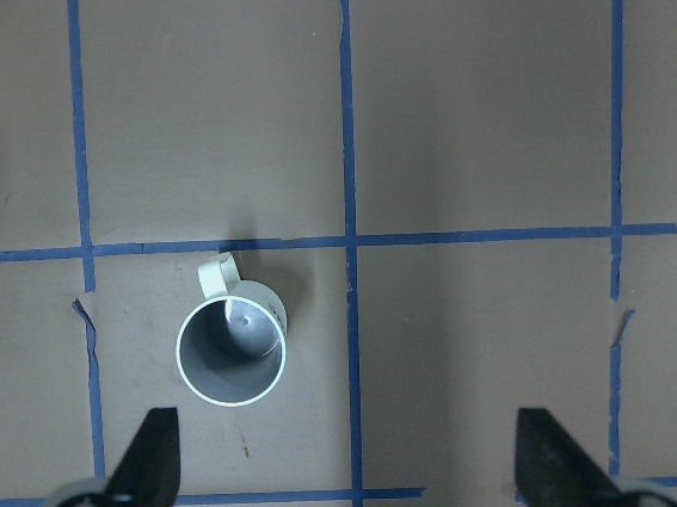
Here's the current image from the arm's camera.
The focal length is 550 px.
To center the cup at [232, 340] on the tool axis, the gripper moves 8 cm to the left and 9 cm down.
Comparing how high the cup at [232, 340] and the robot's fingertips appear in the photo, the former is higher.
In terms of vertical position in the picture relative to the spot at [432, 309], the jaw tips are further down.
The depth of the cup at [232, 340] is 51 cm.
